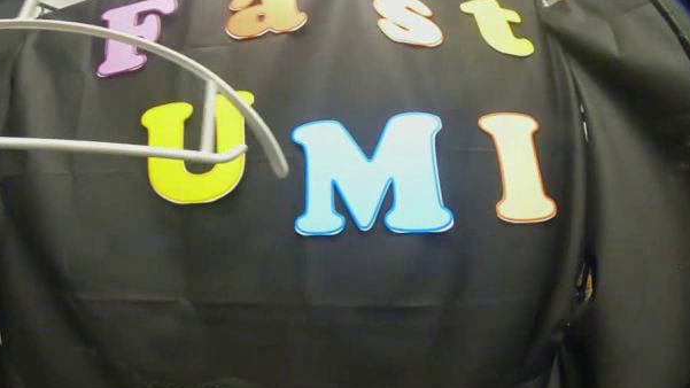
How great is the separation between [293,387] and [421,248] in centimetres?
44.4

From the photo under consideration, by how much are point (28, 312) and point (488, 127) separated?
1.297 metres

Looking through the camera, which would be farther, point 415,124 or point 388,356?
point 415,124

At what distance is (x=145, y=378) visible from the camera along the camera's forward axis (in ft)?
2.186

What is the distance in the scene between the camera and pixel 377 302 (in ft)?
2.472

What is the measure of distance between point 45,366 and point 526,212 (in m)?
1.300

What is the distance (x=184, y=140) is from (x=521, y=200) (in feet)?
2.692

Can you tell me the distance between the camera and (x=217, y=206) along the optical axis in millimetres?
798

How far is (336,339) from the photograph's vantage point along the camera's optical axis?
0.732 metres

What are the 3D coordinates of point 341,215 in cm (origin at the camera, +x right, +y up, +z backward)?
(-0.7, -5.2, -79.9)

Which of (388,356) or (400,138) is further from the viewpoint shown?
(400,138)

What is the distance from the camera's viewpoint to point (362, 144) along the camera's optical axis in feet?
2.750

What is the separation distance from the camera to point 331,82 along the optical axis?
882mm

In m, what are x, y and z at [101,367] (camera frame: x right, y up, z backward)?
(-0.572, -0.478, -0.651)

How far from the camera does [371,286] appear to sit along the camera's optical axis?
0.762 meters

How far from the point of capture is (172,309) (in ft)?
2.384

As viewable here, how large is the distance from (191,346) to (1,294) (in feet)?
1.929

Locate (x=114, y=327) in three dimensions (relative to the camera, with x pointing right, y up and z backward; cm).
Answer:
(-53.5, -35.6, -68.7)

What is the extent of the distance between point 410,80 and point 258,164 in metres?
0.451

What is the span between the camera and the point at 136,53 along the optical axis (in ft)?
2.891
